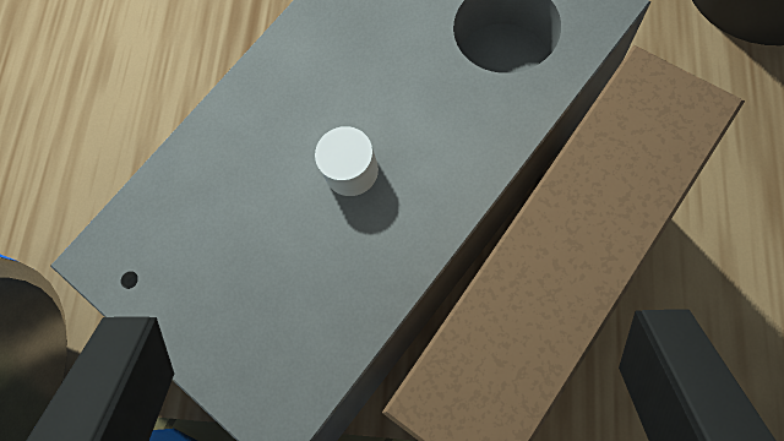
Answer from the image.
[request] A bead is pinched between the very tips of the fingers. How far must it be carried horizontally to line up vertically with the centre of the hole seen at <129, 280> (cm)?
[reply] 8 centimetres.
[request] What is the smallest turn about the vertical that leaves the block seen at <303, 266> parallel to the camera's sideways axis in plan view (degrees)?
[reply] 52 degrees.
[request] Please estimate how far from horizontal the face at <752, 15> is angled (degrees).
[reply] 84 degrees.
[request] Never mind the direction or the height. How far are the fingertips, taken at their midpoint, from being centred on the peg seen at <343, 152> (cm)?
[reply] 5 centimetres.
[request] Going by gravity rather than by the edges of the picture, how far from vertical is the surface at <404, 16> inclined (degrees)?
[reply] 90 degrees.
